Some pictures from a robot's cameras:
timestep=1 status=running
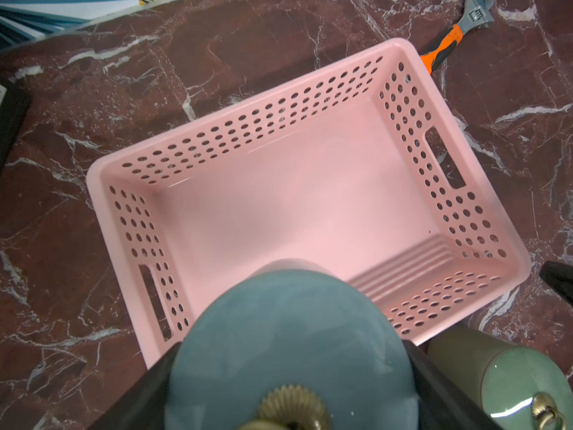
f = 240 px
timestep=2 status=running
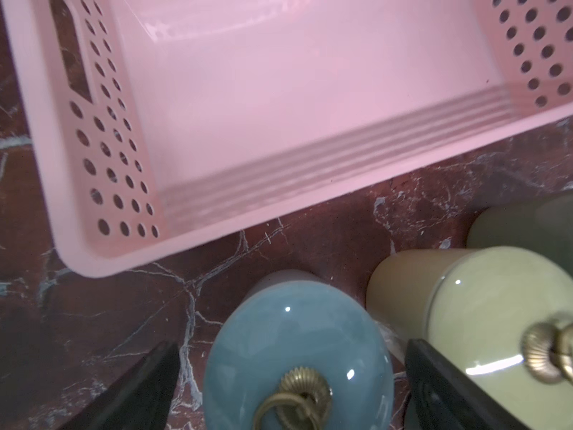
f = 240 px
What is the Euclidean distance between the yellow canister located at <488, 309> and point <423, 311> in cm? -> approximately 2.6 centimeters
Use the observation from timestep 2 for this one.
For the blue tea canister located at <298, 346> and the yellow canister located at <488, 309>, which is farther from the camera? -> the yellow canister
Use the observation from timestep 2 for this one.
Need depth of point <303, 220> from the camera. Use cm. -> approximately 19.5 centimeters
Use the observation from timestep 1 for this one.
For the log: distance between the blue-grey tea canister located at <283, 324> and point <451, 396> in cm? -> approximately 4.9 centimeters
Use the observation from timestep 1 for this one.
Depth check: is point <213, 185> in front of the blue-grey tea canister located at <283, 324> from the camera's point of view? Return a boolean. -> false
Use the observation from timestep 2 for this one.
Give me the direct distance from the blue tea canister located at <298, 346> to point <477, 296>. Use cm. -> approximately 8.5 centimeters
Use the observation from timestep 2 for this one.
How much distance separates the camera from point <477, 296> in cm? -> approximately 10.5 centimeters
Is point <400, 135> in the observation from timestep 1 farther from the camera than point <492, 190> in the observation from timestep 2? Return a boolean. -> true
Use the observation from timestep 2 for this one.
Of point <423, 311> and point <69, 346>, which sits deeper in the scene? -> point <69, 346>
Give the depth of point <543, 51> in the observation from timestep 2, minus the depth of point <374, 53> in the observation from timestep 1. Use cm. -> -6.5 centimeters
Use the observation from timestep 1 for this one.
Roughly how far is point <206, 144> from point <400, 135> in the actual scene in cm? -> approximately 23.4 centimeters
